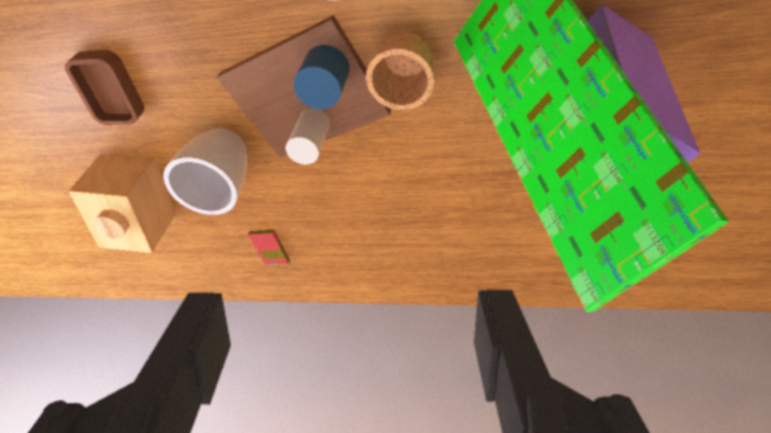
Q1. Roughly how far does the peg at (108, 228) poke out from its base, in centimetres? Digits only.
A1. 1.3

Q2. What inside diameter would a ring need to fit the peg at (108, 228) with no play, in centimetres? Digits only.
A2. 3.3

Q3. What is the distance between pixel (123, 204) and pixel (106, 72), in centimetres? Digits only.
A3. 13.3

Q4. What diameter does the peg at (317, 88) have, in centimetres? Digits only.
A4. 4.1

